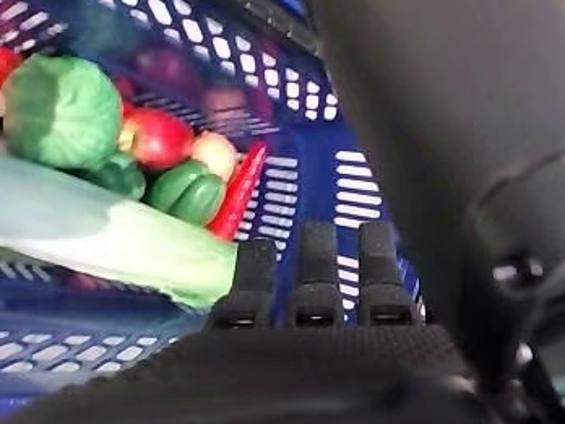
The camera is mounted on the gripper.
nearest to cam (the long pale green vegetable seen at (47, 224)|the green pepper seen at (187, 194))	The long pale green vegetable.
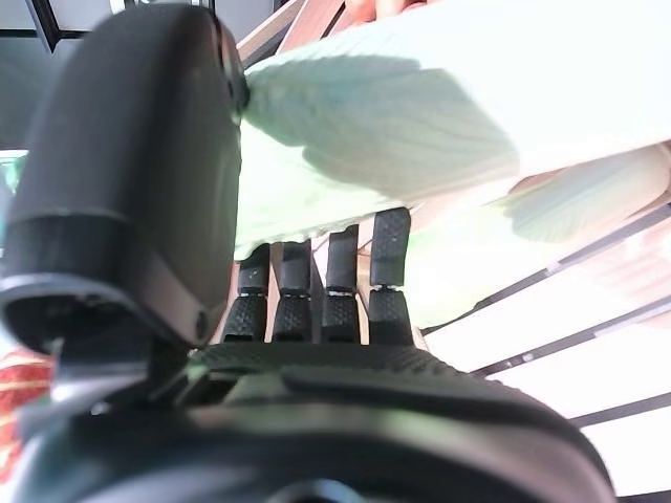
nearest to cam (point (599, 433)|point (280, 111))	Point (280, 111).
